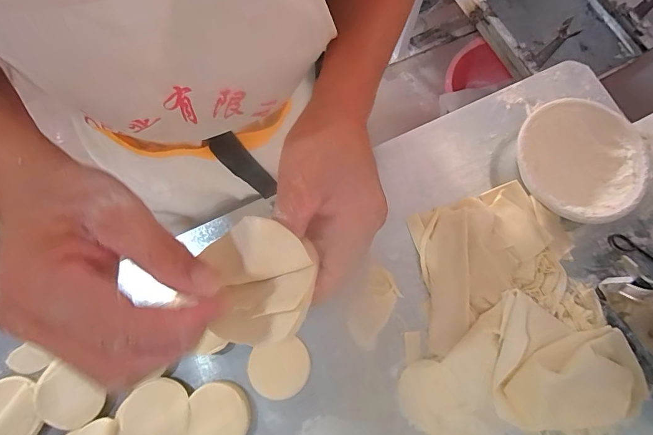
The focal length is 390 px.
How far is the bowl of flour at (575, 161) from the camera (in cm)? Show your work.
Edge pixels: (517, 163), (650, 163)
True span ≈ 20.7 cm
Span in the image = 650 - 517 = 133 px
Distance from the camera = focal length * true span / span in the image = 390 * 20.7 / 133 = 60.7 cm
